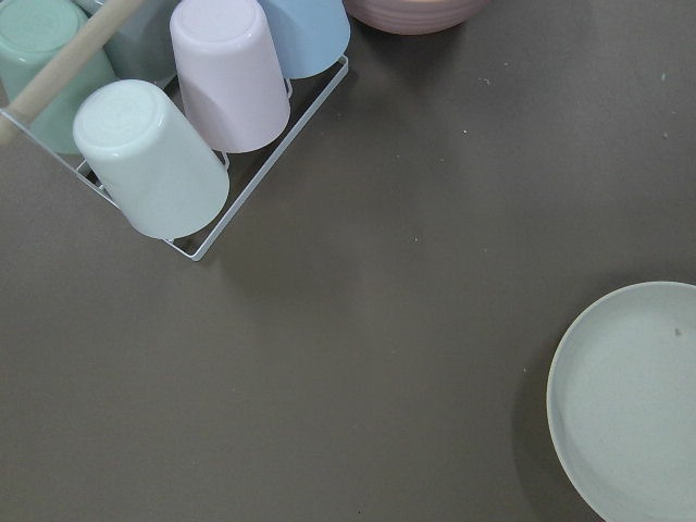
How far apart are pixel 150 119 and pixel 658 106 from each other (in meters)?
0.437

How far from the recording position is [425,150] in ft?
1.482

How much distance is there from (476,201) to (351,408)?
0.205 meters

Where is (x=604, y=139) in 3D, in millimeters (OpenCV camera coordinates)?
(229, -112, 454)

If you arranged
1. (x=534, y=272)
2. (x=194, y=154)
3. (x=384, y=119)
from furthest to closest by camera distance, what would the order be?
(x=384, y=119) > (x=534, y=272) > (x=194, y=154)

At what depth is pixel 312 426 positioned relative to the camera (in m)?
0.401

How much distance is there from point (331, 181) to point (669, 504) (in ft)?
1.217

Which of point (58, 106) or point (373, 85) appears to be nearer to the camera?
point (58, 106)

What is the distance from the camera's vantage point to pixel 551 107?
1.511 ft

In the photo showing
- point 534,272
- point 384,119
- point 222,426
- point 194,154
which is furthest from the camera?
point 384,119

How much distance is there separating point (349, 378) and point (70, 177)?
302 millimetres

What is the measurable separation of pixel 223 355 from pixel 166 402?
5.7cm

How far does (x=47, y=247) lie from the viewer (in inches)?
17.06

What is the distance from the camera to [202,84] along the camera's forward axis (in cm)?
31.1

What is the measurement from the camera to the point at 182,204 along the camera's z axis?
323mm

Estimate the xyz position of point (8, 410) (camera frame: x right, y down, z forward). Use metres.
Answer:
(-0.273, 0.118, 0.404)

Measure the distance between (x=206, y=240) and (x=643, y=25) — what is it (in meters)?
0.455

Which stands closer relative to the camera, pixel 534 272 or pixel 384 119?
pixel 534 272

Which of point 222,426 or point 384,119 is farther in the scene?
point 384,119

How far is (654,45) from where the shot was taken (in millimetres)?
475

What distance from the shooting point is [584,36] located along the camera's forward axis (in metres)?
0.477

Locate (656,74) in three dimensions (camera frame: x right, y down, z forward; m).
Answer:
(0.286, -0.176, 0.468)

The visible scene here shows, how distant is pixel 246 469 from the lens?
15.50 inches
